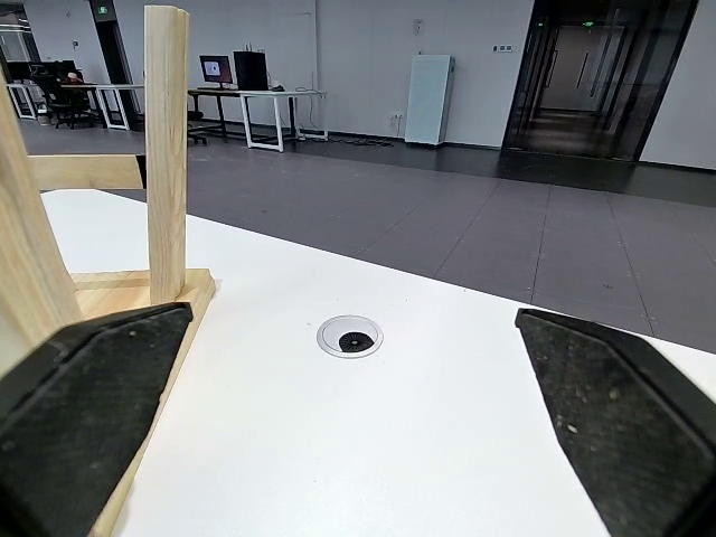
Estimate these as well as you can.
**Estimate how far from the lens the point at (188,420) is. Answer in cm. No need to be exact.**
22 centimeters

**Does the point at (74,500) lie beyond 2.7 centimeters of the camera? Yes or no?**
yes

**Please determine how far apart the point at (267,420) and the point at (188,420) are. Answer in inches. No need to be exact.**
2 inches

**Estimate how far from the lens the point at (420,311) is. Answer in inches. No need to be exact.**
13 inches

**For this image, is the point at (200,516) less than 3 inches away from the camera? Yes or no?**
no

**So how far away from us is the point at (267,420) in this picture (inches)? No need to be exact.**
9 inches

